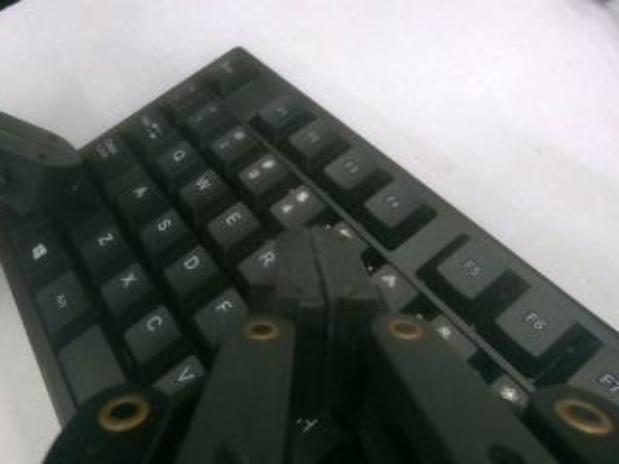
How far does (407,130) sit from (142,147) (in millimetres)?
105

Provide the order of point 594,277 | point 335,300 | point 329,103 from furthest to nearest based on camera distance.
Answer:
1. point 329,103
2. point 594,277
3. point 335,300

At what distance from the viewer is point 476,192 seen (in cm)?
15.5

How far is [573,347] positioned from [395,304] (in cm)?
4.1

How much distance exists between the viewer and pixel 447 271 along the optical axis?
0.378ft

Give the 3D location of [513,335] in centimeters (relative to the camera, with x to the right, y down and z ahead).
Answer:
(4.9, 2.5, 10.5)

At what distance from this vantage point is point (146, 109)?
0.170 m

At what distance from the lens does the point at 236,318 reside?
0.377 ft

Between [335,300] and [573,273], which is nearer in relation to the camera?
[335,300]

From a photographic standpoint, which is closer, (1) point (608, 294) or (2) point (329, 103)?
(1) point (608, 294)

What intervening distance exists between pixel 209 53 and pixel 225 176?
0.105 meters

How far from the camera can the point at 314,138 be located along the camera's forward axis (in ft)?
0.478

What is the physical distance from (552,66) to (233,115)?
13.5 centimetres

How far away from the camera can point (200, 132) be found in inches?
6.10

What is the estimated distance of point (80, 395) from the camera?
0.111 metres

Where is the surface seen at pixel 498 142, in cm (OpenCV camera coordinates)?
(7.1, -3.4, 16.6)

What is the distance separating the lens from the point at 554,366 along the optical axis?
0.102 meters
